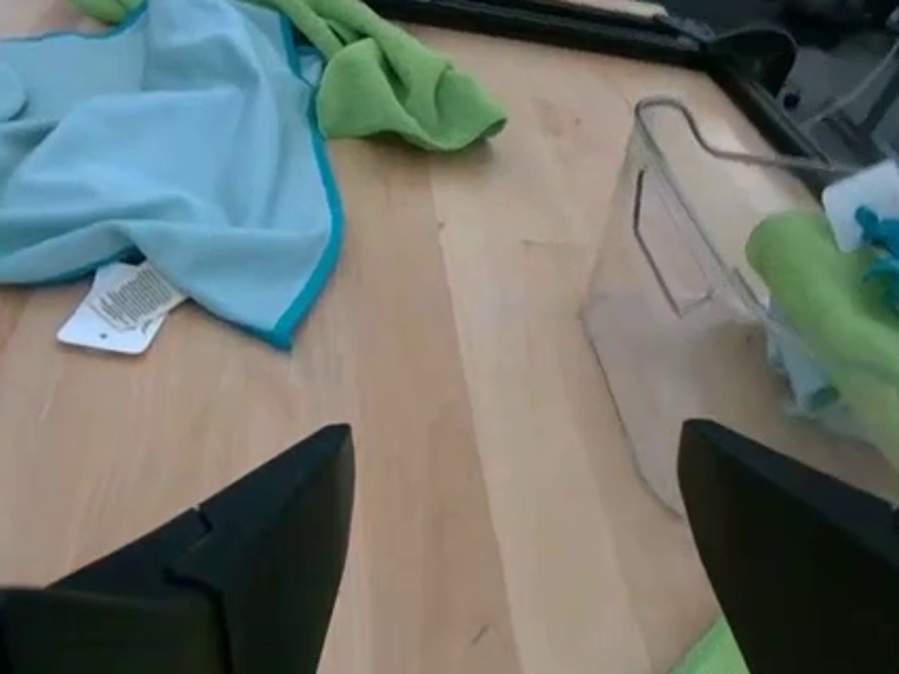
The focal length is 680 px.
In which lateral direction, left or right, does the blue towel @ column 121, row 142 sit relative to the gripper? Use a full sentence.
Aligning the TCP with the blue towel @ column 121, row 142 requires a shift to the left.
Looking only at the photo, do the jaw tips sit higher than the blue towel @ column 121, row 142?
No.
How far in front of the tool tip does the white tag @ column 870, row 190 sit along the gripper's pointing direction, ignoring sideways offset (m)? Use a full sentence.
For the fingertips to be even with the white tag @ column 870, row 190, the arm must advance 0.248 metres.
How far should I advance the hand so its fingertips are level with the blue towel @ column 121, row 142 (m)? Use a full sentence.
For the fingertips to be even with the blue towel @ column 121, row 142, the arm must advance 0.267 metres.
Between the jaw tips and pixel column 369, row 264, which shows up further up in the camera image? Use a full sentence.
Pixel column 369, row 264 is further up in the camera image.
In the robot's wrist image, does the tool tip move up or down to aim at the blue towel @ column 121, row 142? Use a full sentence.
In image space, the end effector points at the blue towel @ column 121, row 142 after moving up.
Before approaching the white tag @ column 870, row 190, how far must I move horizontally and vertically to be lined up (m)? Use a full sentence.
For the TCP to aim directly at the white tag @ column 870, row 190, the required in-plane correction is 0.201 metres to the right and 0.003 metres up.
